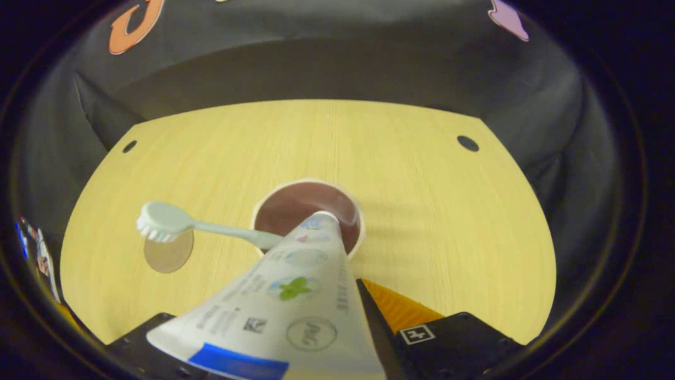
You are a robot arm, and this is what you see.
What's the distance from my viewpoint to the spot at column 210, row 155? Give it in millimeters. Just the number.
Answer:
307
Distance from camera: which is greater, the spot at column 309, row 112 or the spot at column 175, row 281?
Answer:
spot at column 309, row 112
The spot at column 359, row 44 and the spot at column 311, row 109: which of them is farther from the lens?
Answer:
spot at column 311, row 109
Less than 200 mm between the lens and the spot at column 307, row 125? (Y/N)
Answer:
N
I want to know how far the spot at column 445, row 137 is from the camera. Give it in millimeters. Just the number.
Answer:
366
